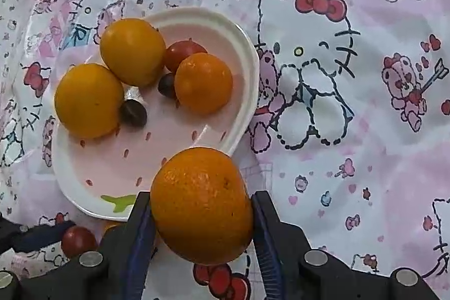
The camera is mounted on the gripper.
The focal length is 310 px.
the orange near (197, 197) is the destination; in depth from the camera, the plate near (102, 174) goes closer
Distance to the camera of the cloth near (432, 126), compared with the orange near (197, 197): farther.
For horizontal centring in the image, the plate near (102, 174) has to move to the right.
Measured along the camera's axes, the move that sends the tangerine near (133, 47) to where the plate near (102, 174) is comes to 2.8 centimeters to the left, 10.6 centimeters down and 0.6 centimeters forward.
